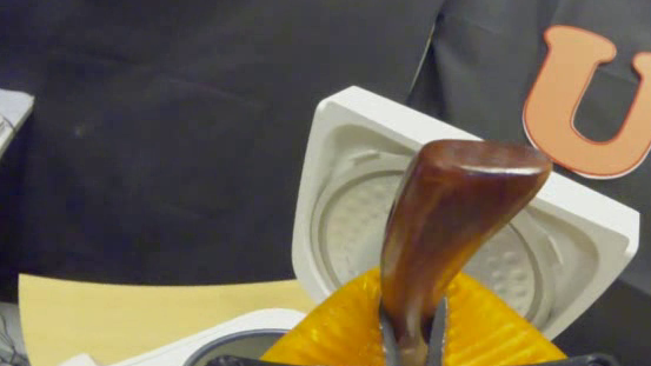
### How far is it from the spot at x=552, y=119 over to the point at x=445, y=217?
69 cm

### Note to self: check how much farther the spot at x=293, y=112 is from the camera than the spot at x=625, y=230.
77 cm

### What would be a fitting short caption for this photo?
Gripper with a brown handle by an open lid

### Between the spot at x=237, y=54 and the point at x=445, y=217, which is nearer the lens?
The point at x=445, y=217

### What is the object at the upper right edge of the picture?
An orange letter U

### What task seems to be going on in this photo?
A gripper is holding a brown, glossy handle-like object near an open white appliance.

### Estimate how far from the lens the spot at x=205, y=41 is.
83 cm

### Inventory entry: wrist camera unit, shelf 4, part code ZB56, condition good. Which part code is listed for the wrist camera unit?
ZB56

